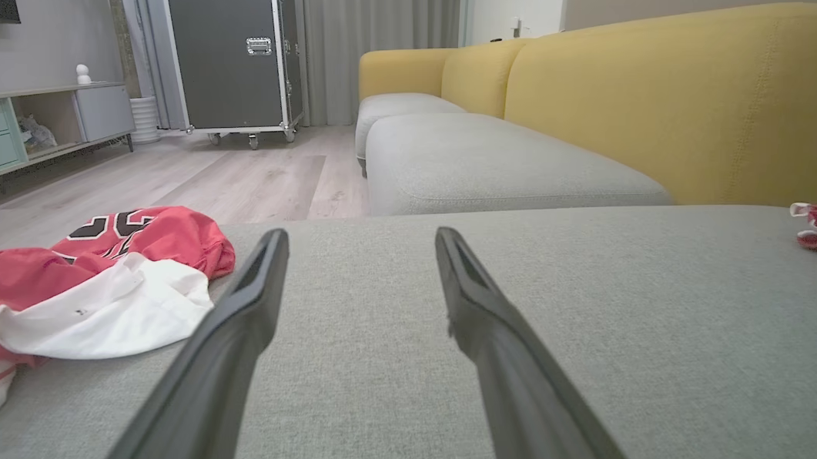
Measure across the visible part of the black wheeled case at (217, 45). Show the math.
Physical size ≈ 71.7 cm
Endpoints: (176, 52), (282, 35)
Apparent size = √((282 − 176)² + (52 − 35)²) = 107 px
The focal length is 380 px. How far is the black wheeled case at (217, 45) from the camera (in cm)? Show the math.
Depth = focal length × physical size / apparent size = 380 × 71.7 / 107 = 254.6 cm
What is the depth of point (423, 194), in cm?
72.8
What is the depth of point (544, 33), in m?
1.93
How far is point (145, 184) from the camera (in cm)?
200.7
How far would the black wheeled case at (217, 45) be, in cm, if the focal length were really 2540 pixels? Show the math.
Depth = focal length × physical size / apparent size = 2540 × 71.7 / 107 = 1702.0 cm
